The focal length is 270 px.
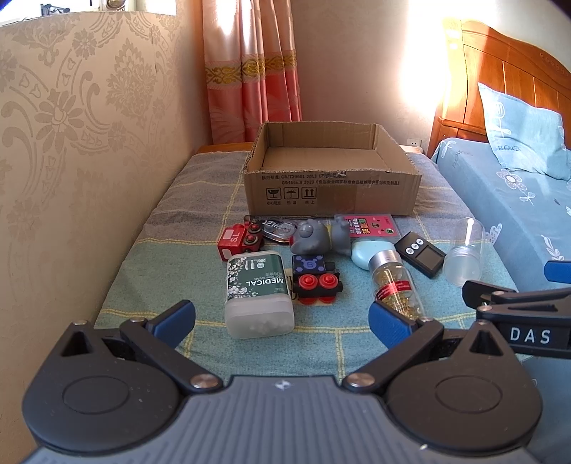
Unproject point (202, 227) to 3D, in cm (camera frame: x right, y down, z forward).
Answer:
(-12.0, -1.9, 38.9)

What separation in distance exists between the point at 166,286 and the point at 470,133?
132.8 cm

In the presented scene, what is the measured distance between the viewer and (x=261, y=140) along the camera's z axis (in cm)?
47.7

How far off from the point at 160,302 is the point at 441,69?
1.316 metres

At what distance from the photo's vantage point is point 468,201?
0.804m

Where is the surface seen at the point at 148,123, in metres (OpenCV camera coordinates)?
(-0.243, -0.212, 0.407)

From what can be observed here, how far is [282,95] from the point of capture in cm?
79.0

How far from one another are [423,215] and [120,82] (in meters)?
0.527

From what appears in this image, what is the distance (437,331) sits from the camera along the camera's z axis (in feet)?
0.258

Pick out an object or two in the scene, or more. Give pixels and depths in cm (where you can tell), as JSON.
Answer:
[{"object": "cotton swab container", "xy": [257, 293], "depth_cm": 24.5}, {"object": "clear jar", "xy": [464, 257]}, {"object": "capsule bottle", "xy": [394, 282], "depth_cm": 24.3}, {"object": "black pocket scale", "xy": [421, 253], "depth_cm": 31.8}, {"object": "pink card", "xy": [369, 226], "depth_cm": 35.8}, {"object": "red toy car", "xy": [239, 240], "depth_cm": 32.2}]

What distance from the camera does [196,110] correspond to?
0.612 meters

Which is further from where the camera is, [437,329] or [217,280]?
[217,280]

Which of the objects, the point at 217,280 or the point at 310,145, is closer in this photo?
the point at 217,280

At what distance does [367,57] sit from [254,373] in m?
1.284

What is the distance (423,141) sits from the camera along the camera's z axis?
1.210 m

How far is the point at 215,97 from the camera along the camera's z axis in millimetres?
628

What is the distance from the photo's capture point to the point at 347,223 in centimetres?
30.4

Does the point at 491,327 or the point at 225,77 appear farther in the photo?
the point at 225,77
